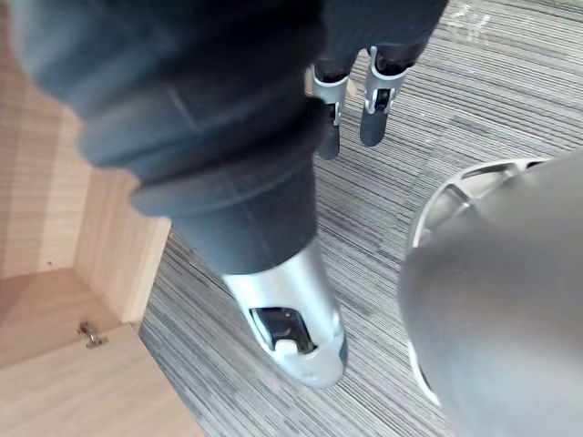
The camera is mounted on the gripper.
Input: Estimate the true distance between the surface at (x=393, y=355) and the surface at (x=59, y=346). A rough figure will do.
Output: 86 cm
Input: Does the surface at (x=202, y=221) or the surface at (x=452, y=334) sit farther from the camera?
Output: the surface at (x=452, y=334)
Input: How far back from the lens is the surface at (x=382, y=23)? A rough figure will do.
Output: 8 cm
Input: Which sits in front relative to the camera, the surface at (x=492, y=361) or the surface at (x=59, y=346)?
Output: the surface at (x=492, y=361)
